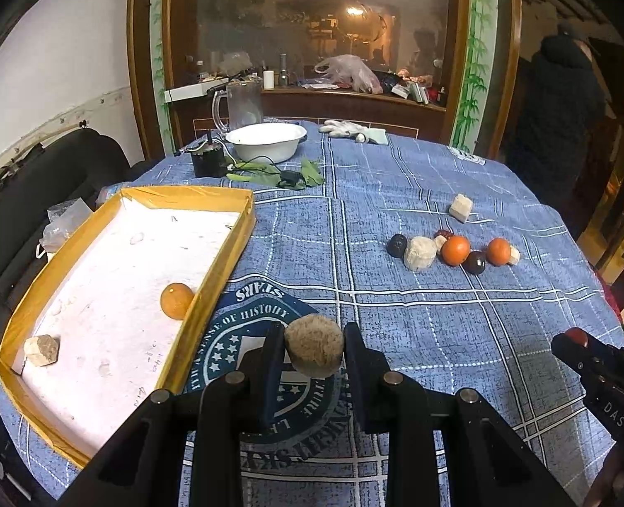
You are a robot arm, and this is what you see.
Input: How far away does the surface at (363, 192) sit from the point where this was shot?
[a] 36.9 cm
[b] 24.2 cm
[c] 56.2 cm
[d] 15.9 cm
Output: [a]
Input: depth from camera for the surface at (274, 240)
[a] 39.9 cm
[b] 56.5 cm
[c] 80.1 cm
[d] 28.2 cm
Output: [d]
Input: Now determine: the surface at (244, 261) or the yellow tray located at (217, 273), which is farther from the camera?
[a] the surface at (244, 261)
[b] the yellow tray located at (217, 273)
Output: [a]
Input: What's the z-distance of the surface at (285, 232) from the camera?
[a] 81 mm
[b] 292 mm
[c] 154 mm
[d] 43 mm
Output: [b]
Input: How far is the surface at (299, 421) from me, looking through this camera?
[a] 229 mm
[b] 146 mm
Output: [b]
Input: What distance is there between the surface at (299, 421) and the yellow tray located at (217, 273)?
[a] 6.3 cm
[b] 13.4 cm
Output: [b]
